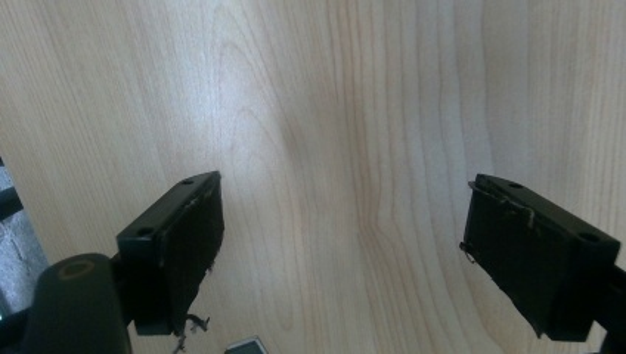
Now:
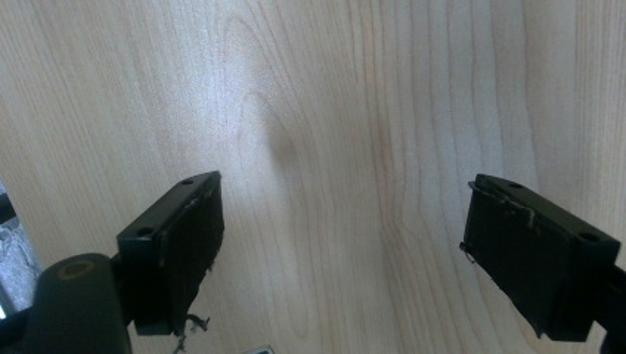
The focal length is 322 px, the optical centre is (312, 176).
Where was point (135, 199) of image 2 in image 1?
[136, 203]
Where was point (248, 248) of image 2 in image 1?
[239, 248]
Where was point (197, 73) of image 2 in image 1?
[195, 91]
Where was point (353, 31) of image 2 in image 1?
[334, 58]
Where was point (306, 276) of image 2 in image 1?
[291, 273]
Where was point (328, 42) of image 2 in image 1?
[312, 66]
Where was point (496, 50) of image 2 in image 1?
[460, 77]
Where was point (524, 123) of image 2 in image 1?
[485, 140]
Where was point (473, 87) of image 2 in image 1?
[439, 109]
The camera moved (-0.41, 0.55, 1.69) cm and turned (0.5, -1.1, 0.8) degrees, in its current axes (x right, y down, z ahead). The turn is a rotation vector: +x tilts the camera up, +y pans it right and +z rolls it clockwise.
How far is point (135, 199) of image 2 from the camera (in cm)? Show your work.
In image 1: (136, 203)
Lens distortion: small
With the camera's turn undone = (136, 203) rotated by (-0.5, 1.1, -0.8) degrees = (144, 208)
Shift in x = 144 − 135 = 9 px, too small to triangulate
Depth ≈ 14.9 cm
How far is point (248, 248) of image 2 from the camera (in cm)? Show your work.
In image 1: (239, 248)
Lens distortion: small
With the camera's turn undone = (239, 248) rotated by (-0.5, 1.1, -0.8) degrees = (246, 252)
Shift in y = 252 − 248 = 4 px, too small to triangulate
Depth ≈ 15.4 cm
